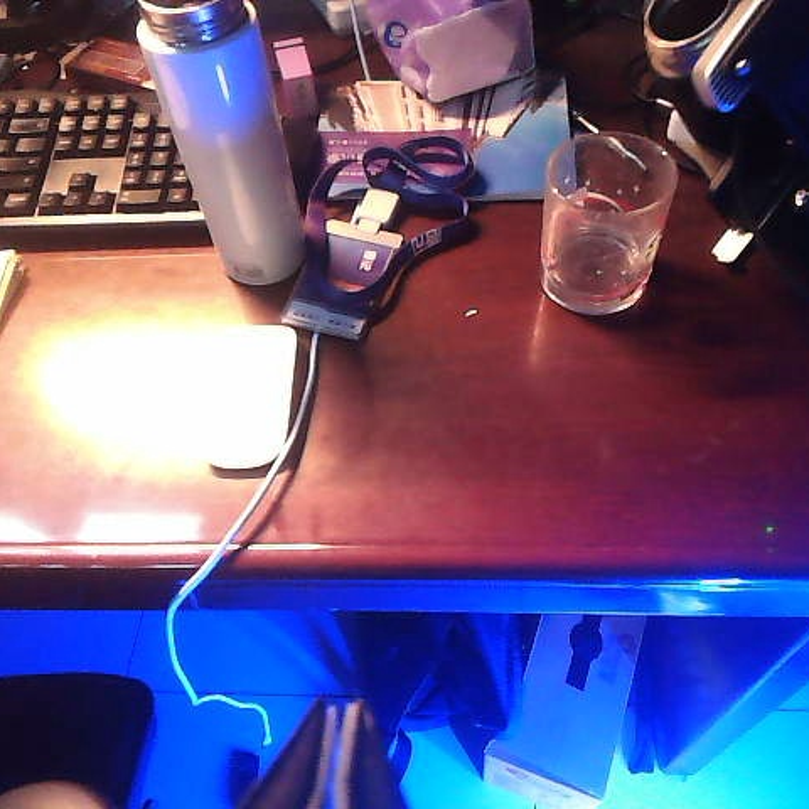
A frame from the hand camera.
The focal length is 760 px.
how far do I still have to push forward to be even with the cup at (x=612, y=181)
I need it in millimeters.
Something like 429 millimeters.

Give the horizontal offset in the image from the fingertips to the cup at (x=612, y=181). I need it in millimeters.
Something like 129 millimeters to the right.

